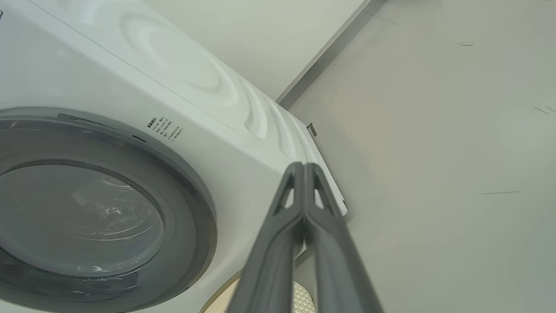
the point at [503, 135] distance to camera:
0.475 m
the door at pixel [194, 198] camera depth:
0.476 m
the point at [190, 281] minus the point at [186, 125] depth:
0.148 m
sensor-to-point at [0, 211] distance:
0.490 m
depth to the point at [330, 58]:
1.131 m
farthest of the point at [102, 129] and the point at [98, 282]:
The point at [98, 282]
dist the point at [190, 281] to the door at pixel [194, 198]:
0.217 m
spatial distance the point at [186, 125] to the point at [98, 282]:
0.381 m
